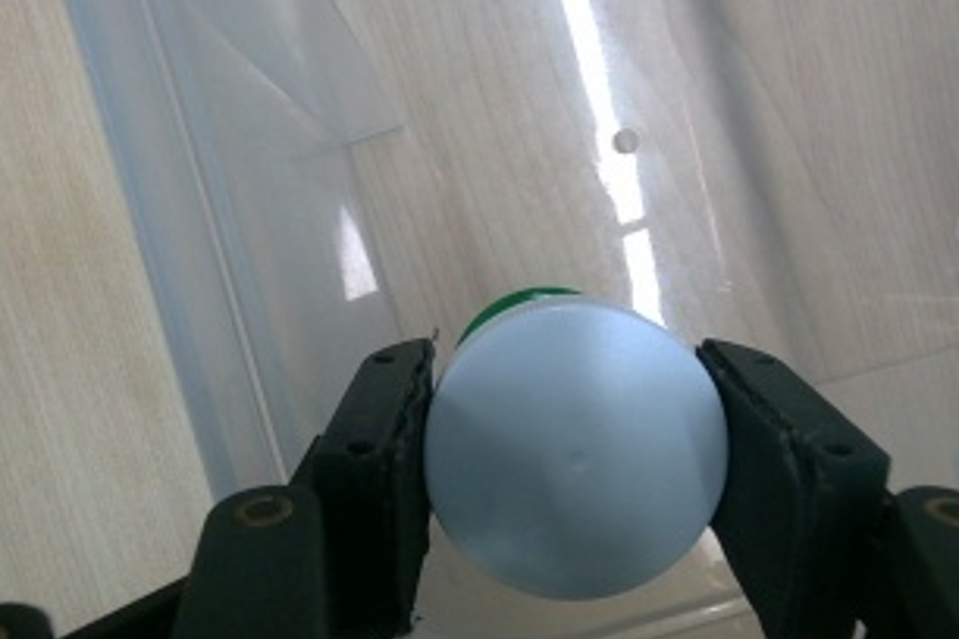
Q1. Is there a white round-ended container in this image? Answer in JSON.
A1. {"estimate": true}

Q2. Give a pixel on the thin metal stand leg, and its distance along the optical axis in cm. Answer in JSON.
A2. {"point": null, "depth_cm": null}

